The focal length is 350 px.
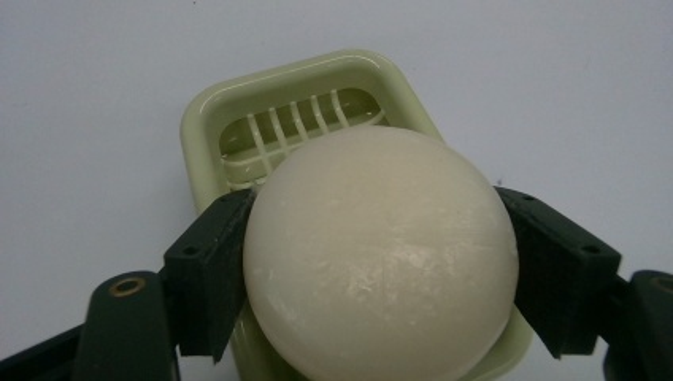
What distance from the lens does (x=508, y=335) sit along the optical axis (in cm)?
8.3

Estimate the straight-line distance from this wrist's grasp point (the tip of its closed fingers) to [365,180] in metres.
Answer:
0.04

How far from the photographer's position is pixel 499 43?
182 millimetres

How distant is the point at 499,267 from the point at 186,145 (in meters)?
0.10

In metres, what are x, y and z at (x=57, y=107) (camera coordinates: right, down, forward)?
(-0.130, -0.039, 0.159)

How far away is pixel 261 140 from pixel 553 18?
17.8cm

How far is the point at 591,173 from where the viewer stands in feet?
0.50

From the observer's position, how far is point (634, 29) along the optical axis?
18.9 cm

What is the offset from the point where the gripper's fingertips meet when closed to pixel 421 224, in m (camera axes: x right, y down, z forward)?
(0.008, 0.000, -0.042)

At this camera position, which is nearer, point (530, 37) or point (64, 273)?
point (64, 273)

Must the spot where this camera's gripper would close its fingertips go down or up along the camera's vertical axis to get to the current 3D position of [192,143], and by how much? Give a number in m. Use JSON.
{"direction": "up", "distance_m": 0.023}

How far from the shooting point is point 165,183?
145mm

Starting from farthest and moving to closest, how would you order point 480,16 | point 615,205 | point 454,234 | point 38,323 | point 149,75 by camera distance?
point 480,16 → point 149,75 → point 615,205 → point 38,323 → point 454,234

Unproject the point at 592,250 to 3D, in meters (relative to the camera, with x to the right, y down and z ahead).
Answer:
(0.051, 0.012, 0.068)

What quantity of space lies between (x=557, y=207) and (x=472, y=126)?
5.0 centimetres

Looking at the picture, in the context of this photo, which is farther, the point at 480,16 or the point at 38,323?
the point at 480,16

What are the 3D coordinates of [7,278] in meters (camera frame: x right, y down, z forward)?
(-0.123, 0.033, 0.127)

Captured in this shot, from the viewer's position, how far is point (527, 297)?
8.0 cm

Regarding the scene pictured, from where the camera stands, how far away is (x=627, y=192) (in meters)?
0.15

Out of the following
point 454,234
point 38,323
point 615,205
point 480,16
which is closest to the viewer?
point 454,234

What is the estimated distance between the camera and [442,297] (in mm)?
67

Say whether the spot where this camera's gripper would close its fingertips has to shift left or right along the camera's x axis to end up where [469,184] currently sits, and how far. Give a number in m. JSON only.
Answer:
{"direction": "right", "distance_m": 0.020}

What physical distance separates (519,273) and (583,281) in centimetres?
1.7

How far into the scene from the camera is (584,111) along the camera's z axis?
0.17m

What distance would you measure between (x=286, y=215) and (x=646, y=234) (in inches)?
6.07

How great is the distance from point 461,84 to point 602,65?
0.08m

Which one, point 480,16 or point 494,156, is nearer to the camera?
point 494,156
